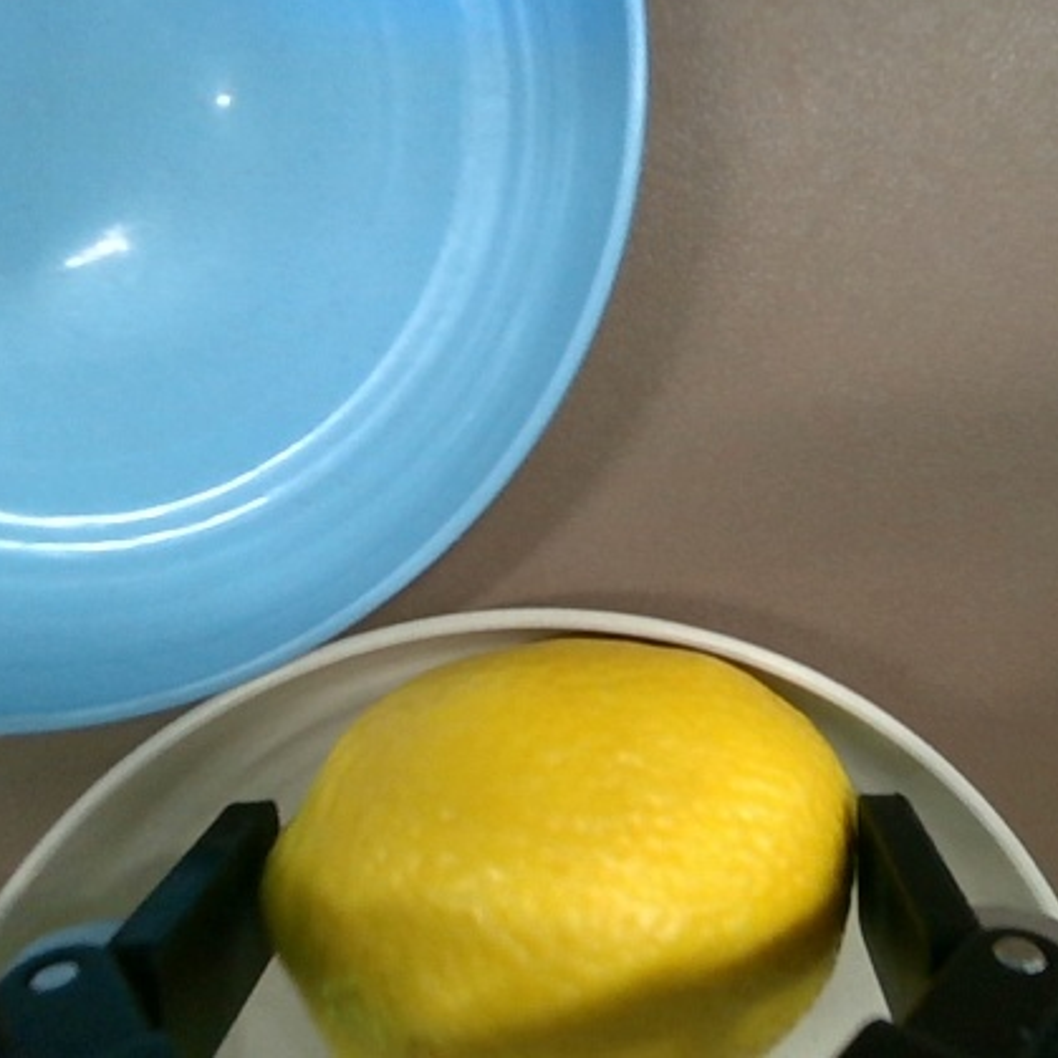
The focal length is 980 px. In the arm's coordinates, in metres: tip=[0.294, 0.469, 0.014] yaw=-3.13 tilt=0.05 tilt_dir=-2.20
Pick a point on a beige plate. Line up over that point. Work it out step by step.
Beige plate: pixel (958, 819)
Spot straight below the gripper: (573, 811)
Gap right in the image ~ 0.065 m
Gap up in the image ~ -0.003 m
Image right, in the arm's axes = (cos(yaw), sin(yaw)) = (cos(-3.13), sin(-3.13)) = (-1.000, -0.012)
Image up, in the arm's axes = (-sin(yaw), cos(yaw)) = (0.012, -1.000)
Move = gap right * image right + gap up * image up = 0.065 * (-1.000, -0.012) + (-0.003) * (0.012, -1.000) = (-0.065, 0.002) m
New position = tip + move = (0.294, 0.469) + (-0.065, 0.002) = (0.229, 0.471) m
Length of the move = sqrt((-0.065)**2 + 0.002**2) = 0.065 m
Lined up before moving (within 0.02 m)? 0.065 >= 0.02, so no
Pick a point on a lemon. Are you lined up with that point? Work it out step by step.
Lemon: pixel (566, 847)
Spot straight below the gripper: (573, 811)
Gap right in the image ~ 0.000 m
Gap up in the image ~ 0.015 m (measured in the arm's xy plane; from this camera angle, the point appears below the landing spot)
Image right, in the arm's axes = (cos(yaw), sin(yaw)) = (cos(-3.13), sin(-3.13)) = (-1.000, -0.012)
Image up, in the arm's axes = (-sin(yaw), cos(yaw)) = (0.012, -1.000)
Move = gap right * image right + gap up * image up = 0.000 * (-1.000, -0.012) + 0.015 * (0.012, -1.000) = (0.000, -0.015) m
New position = tip + move = (0.294, 0.469) + (0.000, -0.015) = (0.294, 0.454) m
Length of the move = sqrt(0.000**2 + (-0.015)**2) = 0.015 m
Lined up (within 0.02 m)? 0.015 < 0.02, so yes
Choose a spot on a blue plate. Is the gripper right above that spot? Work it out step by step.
Blue plate: pixel (200, 225)
Spot straight below the gripper: (573, 811)
Gap right in the image ~ -0.061 m
Gap up in the image ~ 0.099 m
Image right, in the arm's axes = (cos(yaw), sin(yaw)) = (cos(-3.13), sin(-3.13)) = (-1.000, -0.012)
Image up, in the arm's axes = (-sin(yaw), cos(yaw)) = (0.012, -1.000)
Move = gap right * image right + gap up * image up = -0.061 * (-1.000, -0.012) + 0.099 * (0.012, -1.000) = (0.062, -0.098) m
New position = tip + move = (0.294, 0.469) + (0.062, -0.098) = (0.356, 0.371) m
Length of the move = sqrt(0.062**2 + (-0.098)**2) = 0.116 m
Lined up (within 0.02 m)? 0.116 >= 0.02, so no
